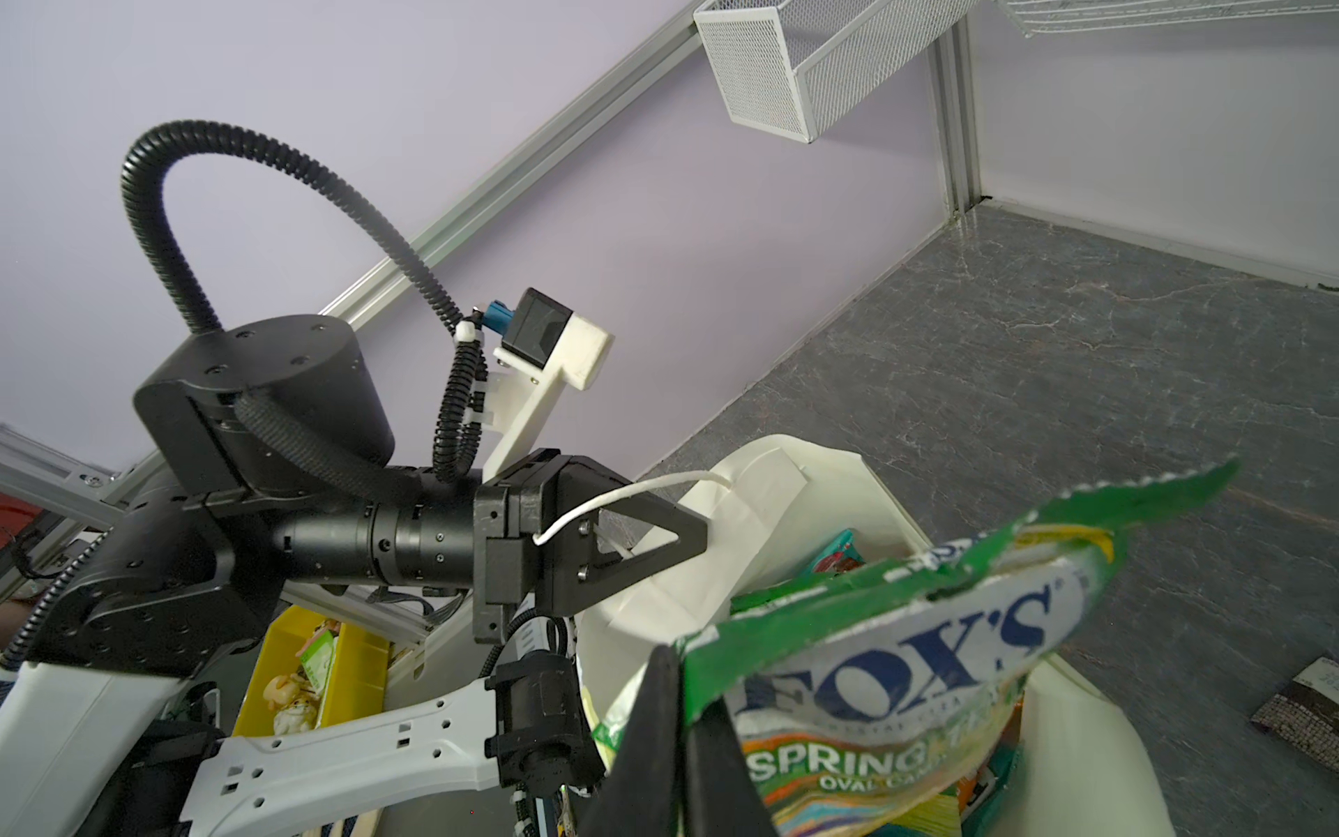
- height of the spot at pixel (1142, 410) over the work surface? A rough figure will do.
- 0 centimeters.
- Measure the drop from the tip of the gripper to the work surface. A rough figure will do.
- 37 centimeters.
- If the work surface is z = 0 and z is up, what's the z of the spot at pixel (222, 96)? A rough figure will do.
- 54 centimeters.
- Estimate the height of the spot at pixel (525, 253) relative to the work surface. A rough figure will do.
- 31 centimeters.
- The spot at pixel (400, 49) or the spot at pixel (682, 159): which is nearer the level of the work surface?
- The spot at pixel (682, 159).
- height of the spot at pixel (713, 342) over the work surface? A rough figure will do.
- 7 centimeters.
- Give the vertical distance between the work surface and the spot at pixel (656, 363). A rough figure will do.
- 11 centimeters.
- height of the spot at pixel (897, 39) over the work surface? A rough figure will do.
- 30 centimeters.
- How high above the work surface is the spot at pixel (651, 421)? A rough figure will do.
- 4 centimeters.
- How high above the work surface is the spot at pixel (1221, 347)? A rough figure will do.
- 0 centimeters.
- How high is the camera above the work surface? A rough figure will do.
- 46 centimeters.
